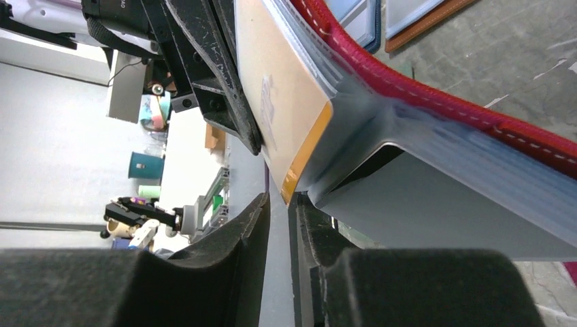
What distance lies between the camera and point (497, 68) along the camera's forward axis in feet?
0.698

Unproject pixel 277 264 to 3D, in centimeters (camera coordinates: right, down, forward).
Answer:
(-2.6, 16.8, 48.5)

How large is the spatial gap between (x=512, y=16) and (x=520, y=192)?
0.204 meters

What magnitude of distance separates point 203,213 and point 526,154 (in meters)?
1.081

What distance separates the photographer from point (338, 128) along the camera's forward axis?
0.079 m

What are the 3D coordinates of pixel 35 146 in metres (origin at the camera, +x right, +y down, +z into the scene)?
(-2.160, -0.133, 2.437)

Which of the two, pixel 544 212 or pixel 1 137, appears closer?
pixel 544 212

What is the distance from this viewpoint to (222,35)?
14.8cm

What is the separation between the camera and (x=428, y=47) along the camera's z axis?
0.274 metres

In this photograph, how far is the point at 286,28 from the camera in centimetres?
7.8

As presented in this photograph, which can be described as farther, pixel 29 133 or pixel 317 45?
pixel 29 133

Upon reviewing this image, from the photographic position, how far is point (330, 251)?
76 mm

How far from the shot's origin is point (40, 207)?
237.1cm

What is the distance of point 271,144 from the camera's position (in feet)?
0.399

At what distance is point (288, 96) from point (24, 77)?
3.432m

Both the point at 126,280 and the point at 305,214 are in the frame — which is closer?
the point at 126,280

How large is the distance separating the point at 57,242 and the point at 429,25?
3035mm
